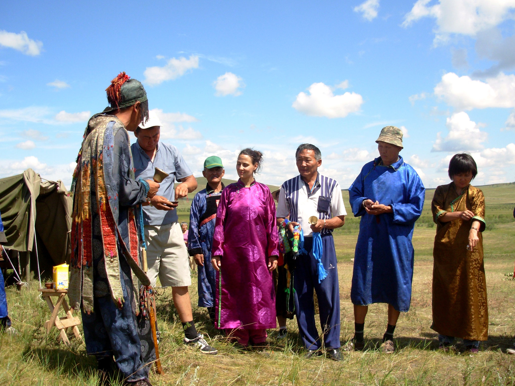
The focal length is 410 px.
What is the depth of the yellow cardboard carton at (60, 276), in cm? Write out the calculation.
Edge pixels: (60, 264), (60, 289)
Physical size ≈ 24.9 cm
Apparent size = 289 − 264 = 25 px
Depth = focal length × physical size / apparent size = 410 × 24.9 / 25 = 408.4 cm
